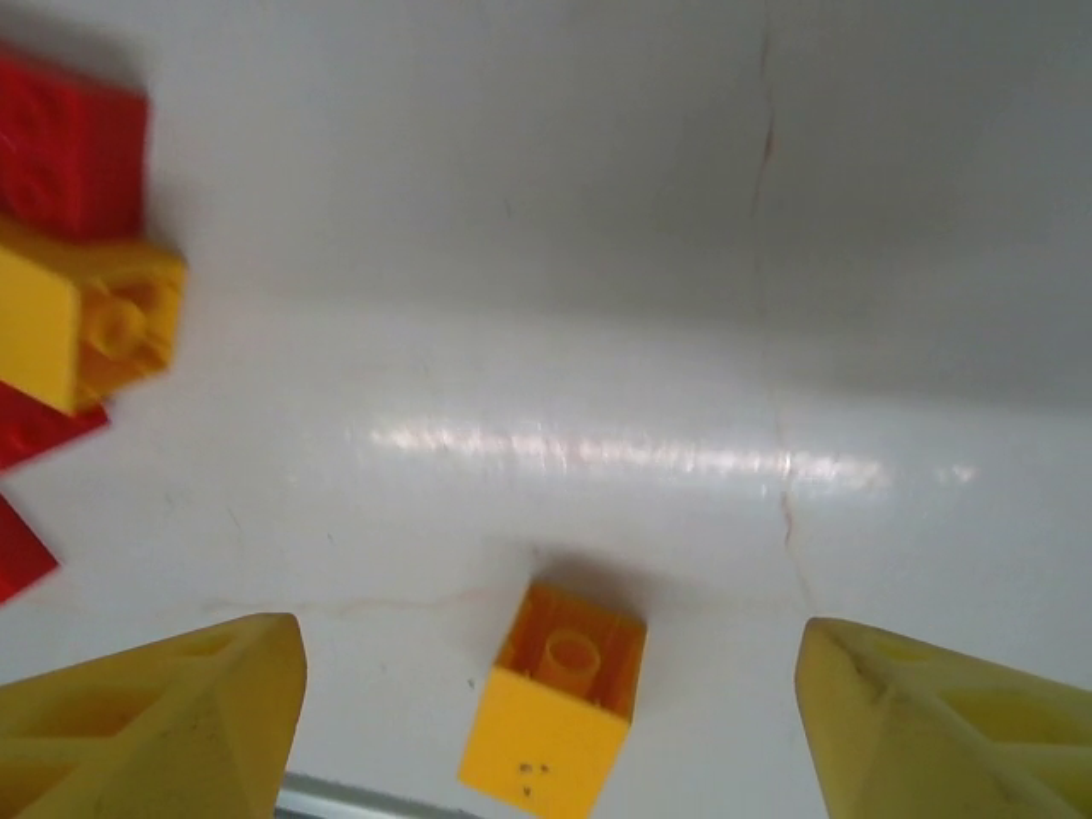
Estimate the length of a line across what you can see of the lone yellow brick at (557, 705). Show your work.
Real span ≈ 3.1 cm
Edge pixels: (490, 678), (626, 733)
Apparent span = √((626 − 490)² + (733 − 678)²) = 147 px
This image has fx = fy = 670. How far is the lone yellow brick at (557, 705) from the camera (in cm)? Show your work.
Distance from the camera = focal length × real span / apparent span = 670 × 3.1 / 147 = 14.1 cm
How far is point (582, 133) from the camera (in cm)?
13.0
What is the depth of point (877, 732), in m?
0.07
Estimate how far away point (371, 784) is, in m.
0.21
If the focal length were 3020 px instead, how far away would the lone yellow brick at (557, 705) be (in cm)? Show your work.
Distance from the camera = focal length × real span / apparent span = 3020 × 3.1 / 147 = 63.7 cm
